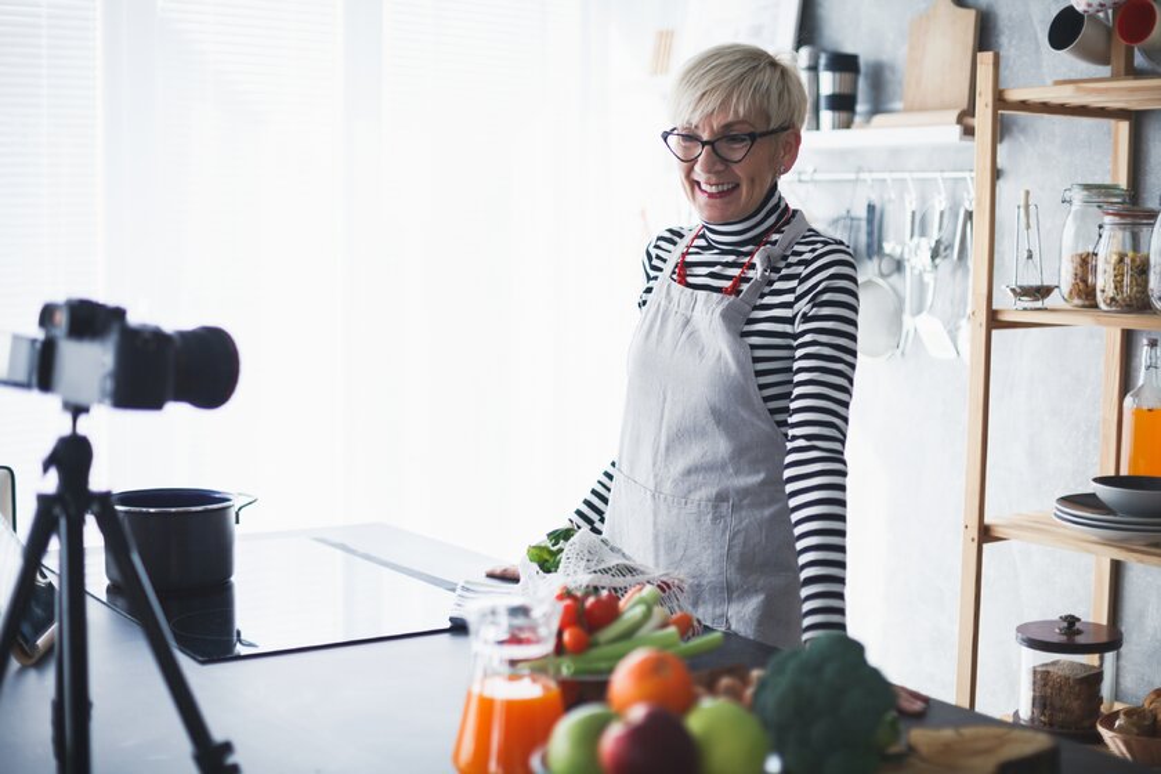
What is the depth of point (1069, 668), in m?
2.738
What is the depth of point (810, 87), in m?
3.637
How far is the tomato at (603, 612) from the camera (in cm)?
134.8
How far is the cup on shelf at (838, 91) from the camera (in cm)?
354.3
